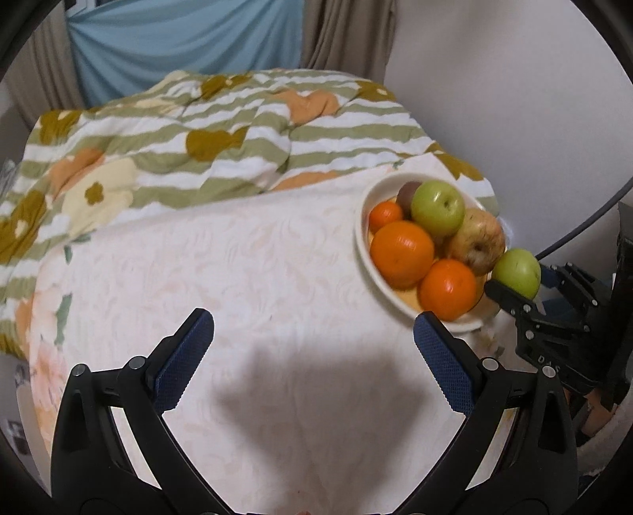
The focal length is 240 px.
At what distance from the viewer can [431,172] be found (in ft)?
1.08

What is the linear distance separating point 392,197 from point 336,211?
72mm

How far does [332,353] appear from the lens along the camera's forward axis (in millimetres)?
195

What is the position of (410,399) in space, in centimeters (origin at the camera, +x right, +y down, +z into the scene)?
(8.7, 14.2, 17.4)

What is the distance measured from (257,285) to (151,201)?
430 millimetres

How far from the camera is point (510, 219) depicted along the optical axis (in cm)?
61.3

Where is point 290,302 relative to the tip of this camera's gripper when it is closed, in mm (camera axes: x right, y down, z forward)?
(-21, 19, 86)

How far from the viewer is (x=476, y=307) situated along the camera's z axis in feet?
0.69

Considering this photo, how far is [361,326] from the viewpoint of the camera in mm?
210

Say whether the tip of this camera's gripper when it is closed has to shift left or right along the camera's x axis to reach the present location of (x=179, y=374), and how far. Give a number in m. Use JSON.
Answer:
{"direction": "left", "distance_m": 0.050}

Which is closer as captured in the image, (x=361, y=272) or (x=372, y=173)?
(x=361, y=272)

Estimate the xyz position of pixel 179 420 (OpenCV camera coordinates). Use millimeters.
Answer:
(-117, 154, 143)

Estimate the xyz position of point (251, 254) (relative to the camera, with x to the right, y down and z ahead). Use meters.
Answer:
(-0.063, 0.011, 0.237)

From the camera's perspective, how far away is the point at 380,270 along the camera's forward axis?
0.20 m

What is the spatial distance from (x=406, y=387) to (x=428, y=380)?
0.02 metres

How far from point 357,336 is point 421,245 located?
98mm

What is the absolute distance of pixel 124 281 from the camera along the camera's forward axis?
20.1cm

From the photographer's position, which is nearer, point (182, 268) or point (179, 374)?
point (179, 374)

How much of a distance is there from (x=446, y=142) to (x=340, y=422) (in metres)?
1.01

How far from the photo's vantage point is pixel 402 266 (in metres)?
0.20

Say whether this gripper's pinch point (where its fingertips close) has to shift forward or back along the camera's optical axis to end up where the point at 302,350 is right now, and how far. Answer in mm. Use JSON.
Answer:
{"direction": "forward", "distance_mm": 64}

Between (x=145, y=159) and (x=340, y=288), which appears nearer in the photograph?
(x=340, y=288)

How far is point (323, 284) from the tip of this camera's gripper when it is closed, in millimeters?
98

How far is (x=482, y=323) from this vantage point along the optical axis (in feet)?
0.60

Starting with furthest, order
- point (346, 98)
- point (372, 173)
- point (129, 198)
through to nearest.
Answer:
point (346, 98) > point (129, 198) > point (372, 173)

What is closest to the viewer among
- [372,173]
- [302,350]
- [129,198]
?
[302,350]

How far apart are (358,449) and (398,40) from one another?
141.2 cm
